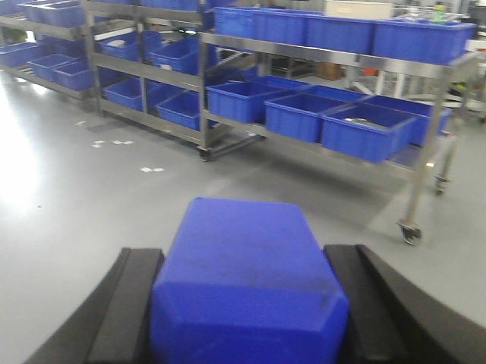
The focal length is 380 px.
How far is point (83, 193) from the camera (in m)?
2.211
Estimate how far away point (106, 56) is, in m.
3.055
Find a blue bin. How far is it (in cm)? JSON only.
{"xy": [373, 142], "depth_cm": 174.8}
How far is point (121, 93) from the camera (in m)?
3.305
